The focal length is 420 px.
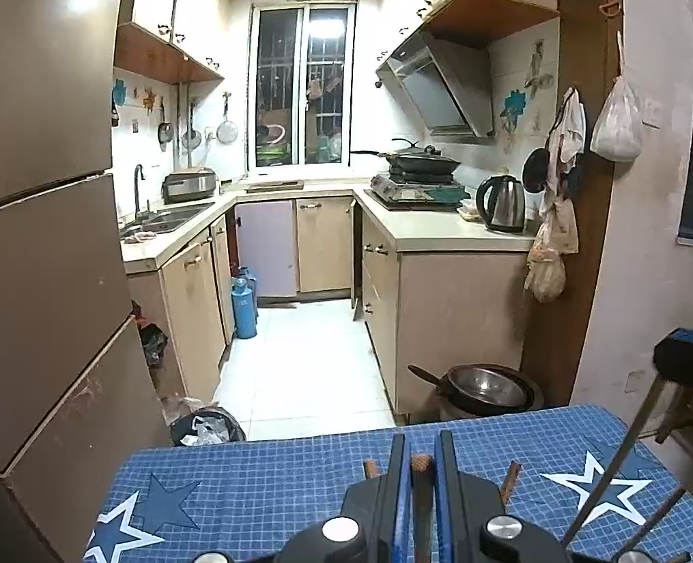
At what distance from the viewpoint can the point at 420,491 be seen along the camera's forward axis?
111mm

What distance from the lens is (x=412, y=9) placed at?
1.662 meters

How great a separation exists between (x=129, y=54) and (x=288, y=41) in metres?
1.586

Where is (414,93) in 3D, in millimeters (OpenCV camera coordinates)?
(356, -1141, 2327)

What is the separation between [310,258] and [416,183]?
1146mm

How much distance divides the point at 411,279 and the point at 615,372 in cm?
83.0

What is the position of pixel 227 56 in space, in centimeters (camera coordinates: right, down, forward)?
(-95.9, -171.3, 277.2)

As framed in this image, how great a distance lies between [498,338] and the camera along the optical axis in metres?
1.521

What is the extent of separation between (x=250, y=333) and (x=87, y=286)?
182.8cm

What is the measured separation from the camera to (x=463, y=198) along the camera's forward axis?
1.879 m

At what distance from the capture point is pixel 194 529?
407mm

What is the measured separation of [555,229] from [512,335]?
0.506 m

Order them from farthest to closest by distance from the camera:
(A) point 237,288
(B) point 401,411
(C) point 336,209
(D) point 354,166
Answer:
(D) point 354,166 → (C) point 336,209 → (A) point 237,288 → (B) point 401,411

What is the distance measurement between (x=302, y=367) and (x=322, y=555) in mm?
2148

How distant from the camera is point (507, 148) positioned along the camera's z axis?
5.575 ft

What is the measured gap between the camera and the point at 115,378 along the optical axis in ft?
2.686

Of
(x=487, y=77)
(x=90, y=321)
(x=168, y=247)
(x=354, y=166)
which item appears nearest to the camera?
(x=90, y=321)

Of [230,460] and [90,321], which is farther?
[90,321]

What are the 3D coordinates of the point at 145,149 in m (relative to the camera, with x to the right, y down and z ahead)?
(-1.294, -0.865, 2.362)

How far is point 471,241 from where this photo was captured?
54.42 inches

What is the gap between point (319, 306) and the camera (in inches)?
116.18

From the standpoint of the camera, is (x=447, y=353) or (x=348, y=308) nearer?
(x=447, y=353)

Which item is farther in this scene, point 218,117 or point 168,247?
point 218,117
